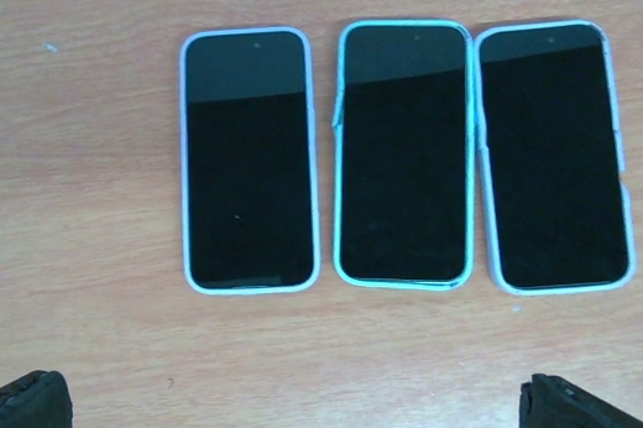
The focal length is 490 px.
Question: Given a 1 in finger opening, is the case at (423, 285) too wide?
Answer: yes

Question: Quick one: the black phone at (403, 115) wider than 2 in?
Answer: yes

Question: which way should the case at (423, 285) move sideways to be horizontally centered in the image? one word please.
Answer: left

Question: Starting at the case at (423, 285) in the picture, would you move down or up to reach the black phone?
Answer: up

